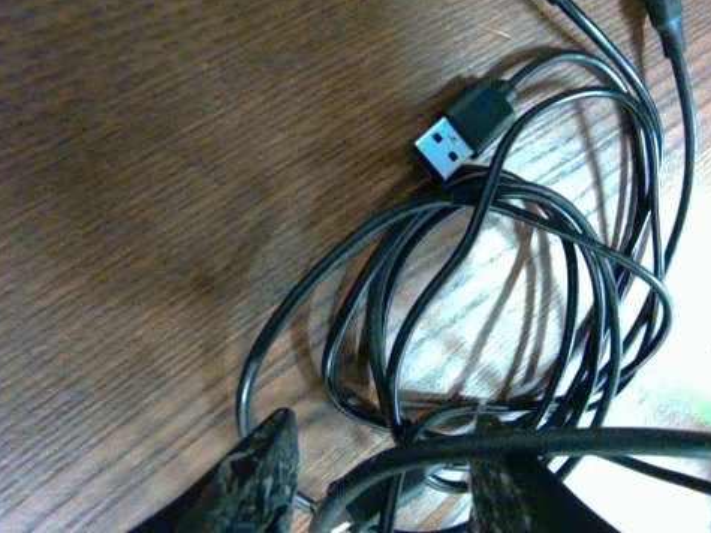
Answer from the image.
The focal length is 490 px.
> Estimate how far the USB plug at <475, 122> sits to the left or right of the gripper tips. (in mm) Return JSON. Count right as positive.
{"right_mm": 22}
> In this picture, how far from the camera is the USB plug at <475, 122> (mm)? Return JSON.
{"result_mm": 130}
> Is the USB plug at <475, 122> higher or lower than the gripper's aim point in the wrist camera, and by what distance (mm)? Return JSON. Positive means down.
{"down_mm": -49}
